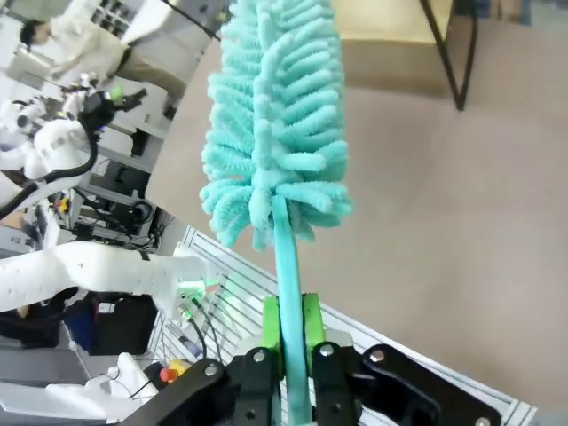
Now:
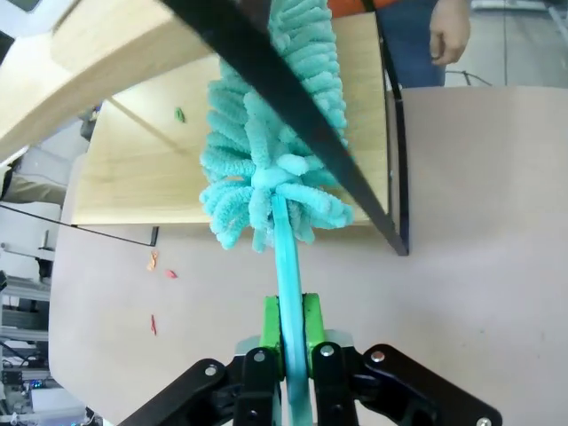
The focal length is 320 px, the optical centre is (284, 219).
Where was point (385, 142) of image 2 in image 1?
[450, 14]
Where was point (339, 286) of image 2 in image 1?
[414, 122]
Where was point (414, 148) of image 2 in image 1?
[482, 53]
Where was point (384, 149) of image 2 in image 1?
[449, 17]
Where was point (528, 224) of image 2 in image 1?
[550, 115]
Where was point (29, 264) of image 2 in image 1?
[124, 140]
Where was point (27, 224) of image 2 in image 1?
hidden
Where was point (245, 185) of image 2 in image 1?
moved
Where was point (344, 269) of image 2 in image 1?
[420, 113]
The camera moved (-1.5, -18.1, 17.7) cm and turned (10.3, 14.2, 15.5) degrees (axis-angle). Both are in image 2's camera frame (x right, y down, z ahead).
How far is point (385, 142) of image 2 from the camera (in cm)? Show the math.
Same point in image 1: (450, 14)
Lens distortion: too large to triangulate
Depth: about 21.4 cm
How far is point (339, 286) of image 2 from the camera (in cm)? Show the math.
Same point in image 1: (414, 122)
Lens distortion: too large to triangulate
Depth: about 36.7 cm
